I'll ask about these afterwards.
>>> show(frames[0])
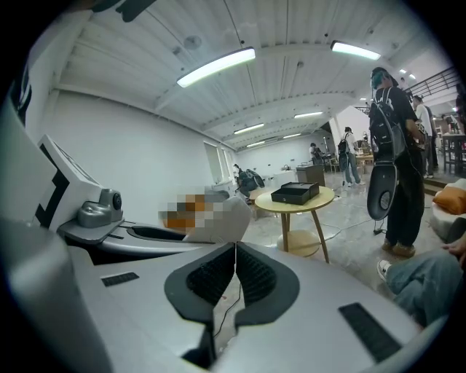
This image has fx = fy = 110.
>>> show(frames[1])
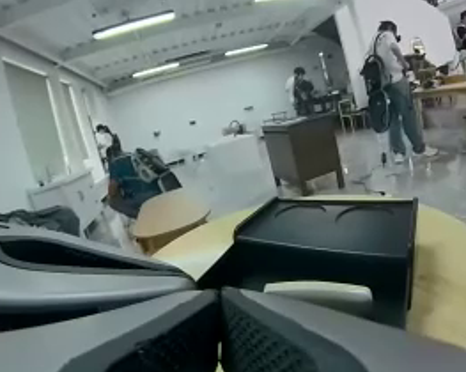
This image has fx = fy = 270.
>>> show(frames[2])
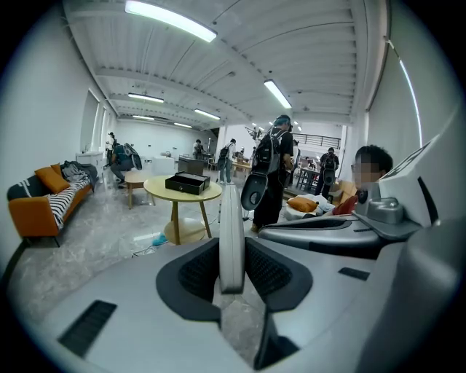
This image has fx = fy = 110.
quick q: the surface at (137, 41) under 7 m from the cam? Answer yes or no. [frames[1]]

Yes

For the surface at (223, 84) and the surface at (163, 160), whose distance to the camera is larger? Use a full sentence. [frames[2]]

Of the two, the surface at (223, 84) and the surface at (163, 160), the farther is the surface at (163, 160).

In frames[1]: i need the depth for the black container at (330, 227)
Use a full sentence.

The camera sees the black container at (330, 227) at a depth of 0.40 m.

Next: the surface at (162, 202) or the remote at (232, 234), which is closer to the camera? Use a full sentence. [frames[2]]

Depth-wise, of the surface at (162, 202) and the remote at (232, 234), the nearer is the remote at (232, 234).

